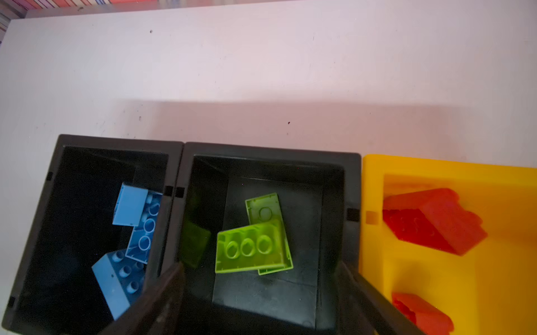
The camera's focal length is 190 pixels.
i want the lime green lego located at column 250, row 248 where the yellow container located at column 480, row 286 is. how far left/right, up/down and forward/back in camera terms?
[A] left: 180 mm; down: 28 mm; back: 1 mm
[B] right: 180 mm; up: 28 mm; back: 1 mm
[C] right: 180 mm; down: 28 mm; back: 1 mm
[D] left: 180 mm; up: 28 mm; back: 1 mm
[C]

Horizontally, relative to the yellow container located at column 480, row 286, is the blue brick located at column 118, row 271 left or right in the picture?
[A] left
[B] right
[A]

